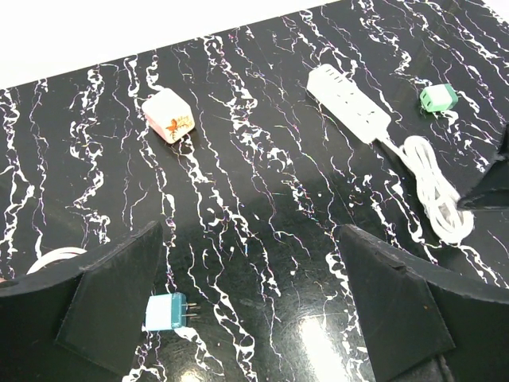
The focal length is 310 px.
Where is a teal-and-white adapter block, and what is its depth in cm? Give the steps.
Location: (165, 313)
Edges: (166, 294), (166, 330)
Apparent size = 330 − 294 = 36 px
Real size ≈ 4.2 cm
Distance from the camera = focal length × real size / apparent size = 310 × 4.2 / 36 = 36.2 cm
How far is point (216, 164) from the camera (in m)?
0.50
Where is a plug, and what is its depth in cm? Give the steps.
Location: (438, 98)
Edges: (436, 85), (441, 111)
Apparent size = √((441 − 436)² + (111 − 85)²) = 26 px
Real size ≈ 4.5 cm
Distance from the camera = focal length × real size / apparent size = 310 × 4.5 / 26 = 53.7 cm
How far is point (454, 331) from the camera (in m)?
0.07
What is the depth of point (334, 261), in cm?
42.9
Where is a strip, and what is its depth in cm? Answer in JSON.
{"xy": [348, 102], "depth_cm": 51.3}
